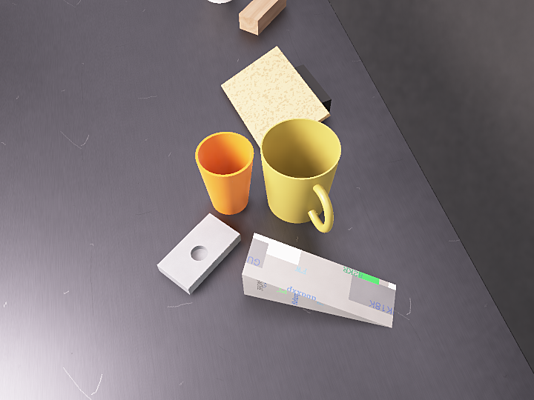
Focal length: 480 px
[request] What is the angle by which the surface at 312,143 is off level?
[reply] Approx. 86 degrees
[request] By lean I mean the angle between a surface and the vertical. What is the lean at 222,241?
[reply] Approx. 90 degrees
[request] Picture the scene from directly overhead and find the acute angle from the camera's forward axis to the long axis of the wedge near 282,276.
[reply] Approx. 76 degrees
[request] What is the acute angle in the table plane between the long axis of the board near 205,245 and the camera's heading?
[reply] Approx. 39 degrees
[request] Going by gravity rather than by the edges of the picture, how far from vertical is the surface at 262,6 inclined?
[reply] Approx. 90 degrees
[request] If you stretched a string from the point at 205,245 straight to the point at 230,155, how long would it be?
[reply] Approx. 0.12 m
